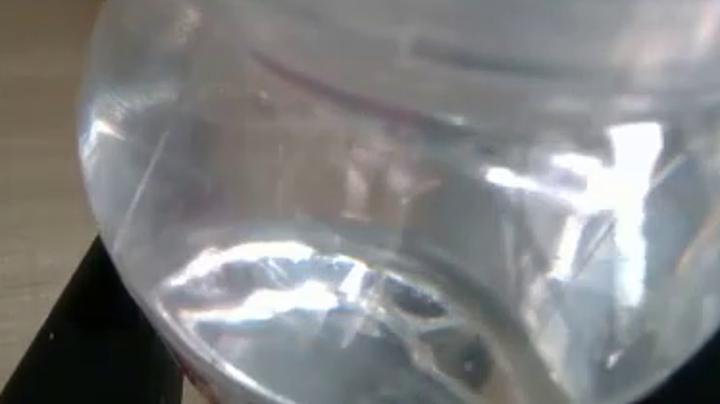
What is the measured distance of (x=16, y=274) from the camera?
14.18 inches

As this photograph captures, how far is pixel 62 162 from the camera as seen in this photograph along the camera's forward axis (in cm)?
40.2

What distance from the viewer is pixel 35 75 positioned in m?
0.421

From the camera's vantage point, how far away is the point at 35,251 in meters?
0.370

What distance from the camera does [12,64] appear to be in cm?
41.7

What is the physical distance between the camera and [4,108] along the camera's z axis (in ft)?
1.314

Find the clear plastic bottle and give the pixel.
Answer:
[409,210]

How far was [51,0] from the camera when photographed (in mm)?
453
